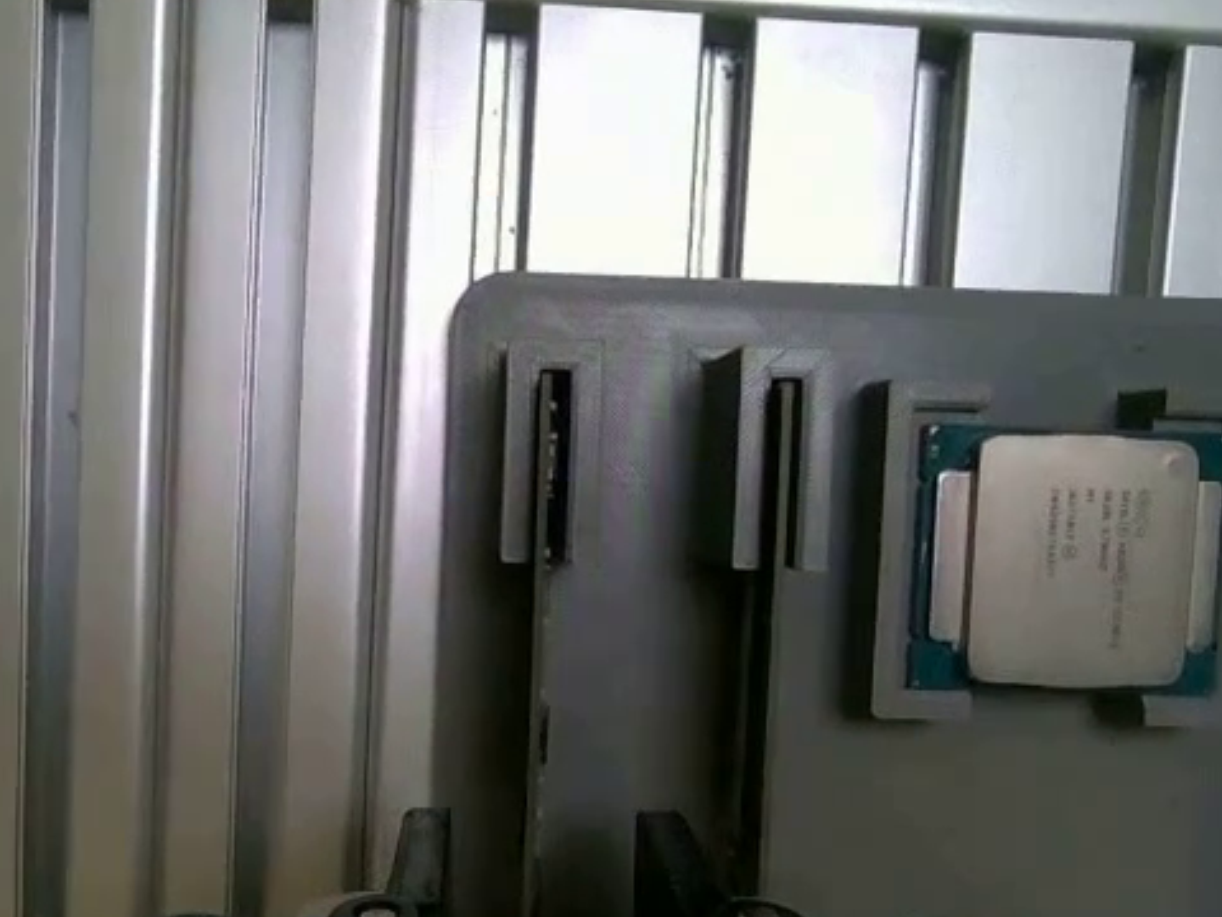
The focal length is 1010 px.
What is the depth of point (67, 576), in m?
0.188
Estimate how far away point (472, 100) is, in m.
0.182
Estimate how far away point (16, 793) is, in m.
0.187
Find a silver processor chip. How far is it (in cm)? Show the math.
Position in the image: (1085, 518)
Edges: (1075, 685), (1088, 436)
Size in pixels = √((1088 − 1075)² + (685 − 436)²) = 249 px
Actual size ≈ 4.2 cm
Distance from the camera = focal length × actual size / size in pixels = 1010 × 4.2 / 249 = 17.0 cm
